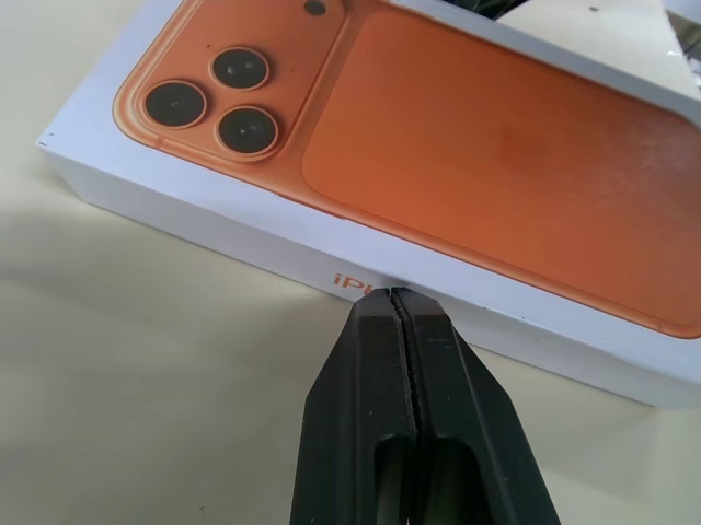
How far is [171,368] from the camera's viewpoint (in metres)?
0.100

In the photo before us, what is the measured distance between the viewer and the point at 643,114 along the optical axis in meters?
0.124

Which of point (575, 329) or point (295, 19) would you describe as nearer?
point (575, 329)

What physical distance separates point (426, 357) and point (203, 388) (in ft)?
0.190

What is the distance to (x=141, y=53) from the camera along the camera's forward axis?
10.4 cm

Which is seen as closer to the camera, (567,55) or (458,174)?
(458,174)

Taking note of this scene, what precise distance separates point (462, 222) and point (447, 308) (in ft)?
0.066

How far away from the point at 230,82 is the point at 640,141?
0.112m

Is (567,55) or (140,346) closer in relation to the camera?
(140,346)

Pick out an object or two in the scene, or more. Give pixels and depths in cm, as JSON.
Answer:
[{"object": "white box", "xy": [219, 223], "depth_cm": 9.5}, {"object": "phone", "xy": [492, 142], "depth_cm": 11.0}]

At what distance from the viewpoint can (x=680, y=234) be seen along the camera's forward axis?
0.107 m

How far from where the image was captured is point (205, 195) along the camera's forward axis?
9.2 centimetres

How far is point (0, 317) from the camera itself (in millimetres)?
98

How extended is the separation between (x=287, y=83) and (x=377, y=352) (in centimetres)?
7.3

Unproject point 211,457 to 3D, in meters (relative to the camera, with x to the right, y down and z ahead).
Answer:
(-0.030, 0.042, 0.093)

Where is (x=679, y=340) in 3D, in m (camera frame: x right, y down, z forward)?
(0.074, 0.017, 0.095)

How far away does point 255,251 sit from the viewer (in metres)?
0.103

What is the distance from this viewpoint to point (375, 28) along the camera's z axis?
11.8 centimetres
